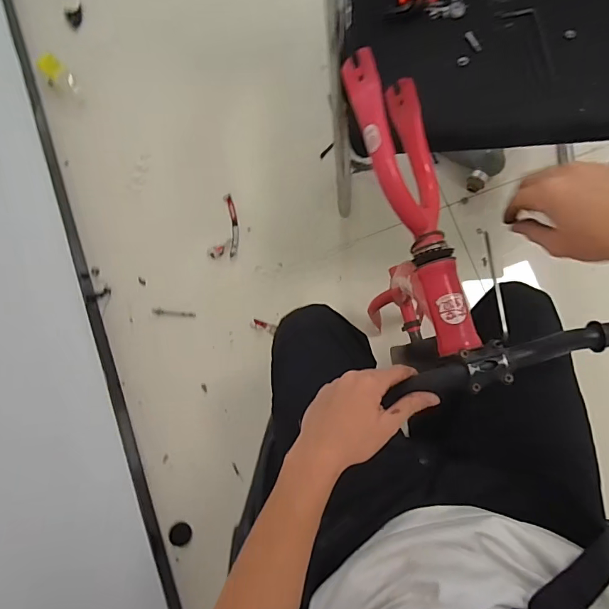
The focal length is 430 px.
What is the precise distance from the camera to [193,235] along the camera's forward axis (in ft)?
3.935

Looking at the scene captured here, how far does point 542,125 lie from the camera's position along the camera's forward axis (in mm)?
600

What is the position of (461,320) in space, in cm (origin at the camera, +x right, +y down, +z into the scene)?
(17.1, 1.8, 46.4)

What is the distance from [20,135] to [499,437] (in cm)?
127.8

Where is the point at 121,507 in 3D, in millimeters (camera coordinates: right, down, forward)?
(-385, 429, 896)

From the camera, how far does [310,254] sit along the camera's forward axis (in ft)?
3.571

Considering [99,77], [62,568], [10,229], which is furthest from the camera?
[99,77]

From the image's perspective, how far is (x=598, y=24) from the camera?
0.605 m

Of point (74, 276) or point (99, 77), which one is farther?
point (99, 77)

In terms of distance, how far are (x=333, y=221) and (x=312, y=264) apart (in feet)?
0.398

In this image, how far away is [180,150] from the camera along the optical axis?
124.6 cm

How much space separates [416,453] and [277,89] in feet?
3.495

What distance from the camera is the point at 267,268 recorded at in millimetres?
1094

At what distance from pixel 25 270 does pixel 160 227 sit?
34.2 cm

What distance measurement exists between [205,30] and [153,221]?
0.560 m

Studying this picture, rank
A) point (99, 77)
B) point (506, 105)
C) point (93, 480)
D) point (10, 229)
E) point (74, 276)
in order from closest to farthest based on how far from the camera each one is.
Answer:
point (506, 105) → point (93, 480) → point (10, 229) → point (74, 276) → point (99, 77)

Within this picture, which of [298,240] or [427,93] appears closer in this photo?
[427,93]

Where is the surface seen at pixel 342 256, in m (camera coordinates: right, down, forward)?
(0.091, -0.111, 1.017)

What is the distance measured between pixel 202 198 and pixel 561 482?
1.061 m

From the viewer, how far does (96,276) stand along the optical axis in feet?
3.750

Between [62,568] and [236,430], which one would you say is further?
[236,430]

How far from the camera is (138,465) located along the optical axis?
3.324 ft

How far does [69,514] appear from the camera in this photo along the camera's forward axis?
2.569 feet
